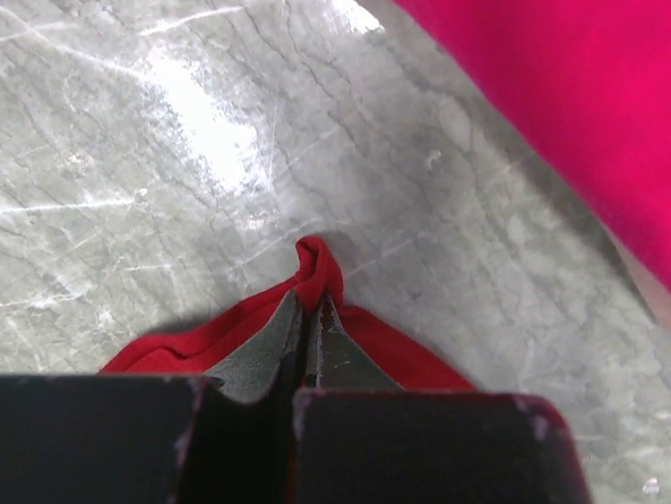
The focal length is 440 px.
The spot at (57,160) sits 5.6 inches from the camera.
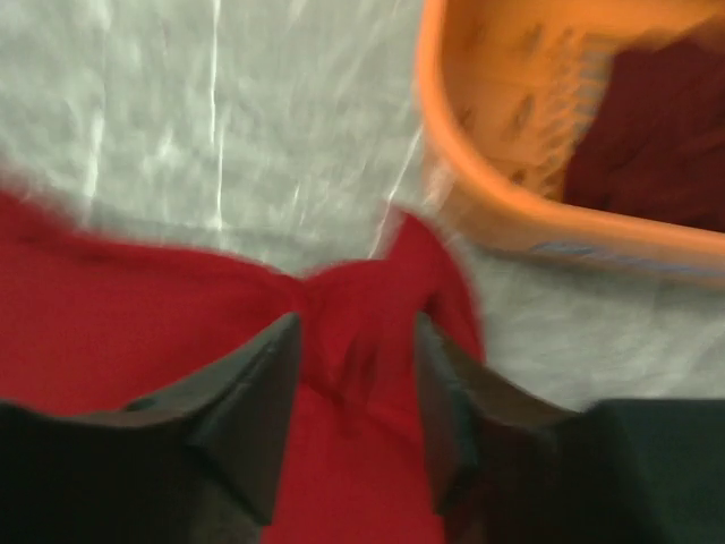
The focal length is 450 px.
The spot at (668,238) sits 8.5 inches from the camera.
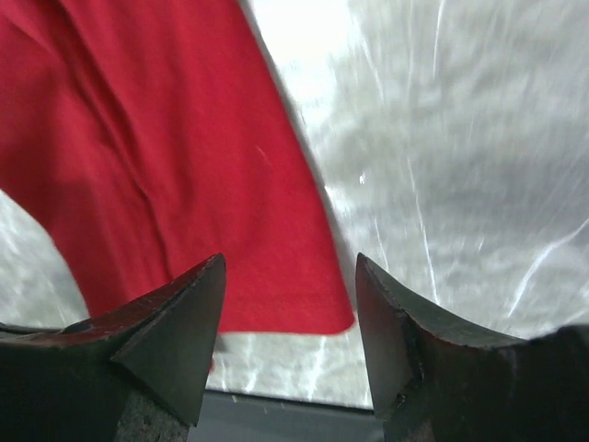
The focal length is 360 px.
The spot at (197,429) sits 12.9 inches from the camera.
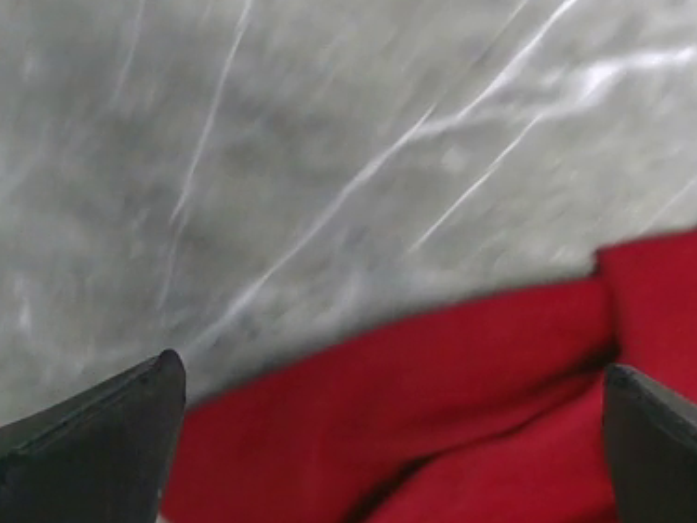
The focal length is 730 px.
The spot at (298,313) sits 8.8 inches from the camera.
